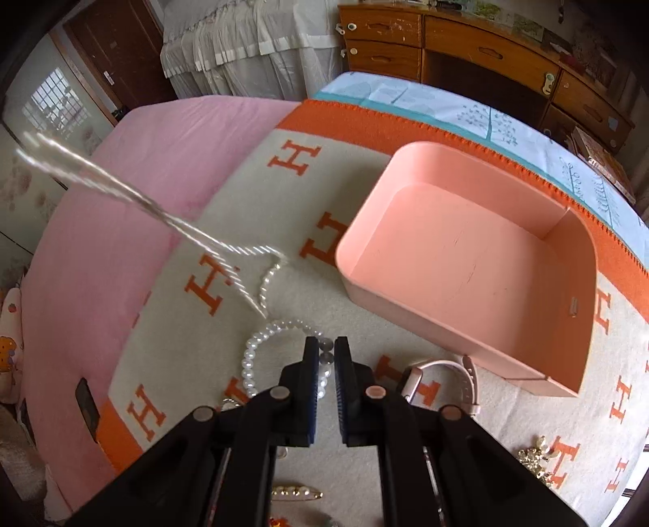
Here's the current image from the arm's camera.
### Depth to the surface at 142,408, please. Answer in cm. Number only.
16.5

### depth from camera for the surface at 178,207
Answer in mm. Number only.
429

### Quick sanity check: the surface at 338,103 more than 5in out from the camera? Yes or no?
Yes.

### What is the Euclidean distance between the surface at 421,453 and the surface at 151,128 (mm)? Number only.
1129

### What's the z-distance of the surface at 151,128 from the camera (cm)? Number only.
65.5

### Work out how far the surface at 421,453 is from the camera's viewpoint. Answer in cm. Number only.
4.8

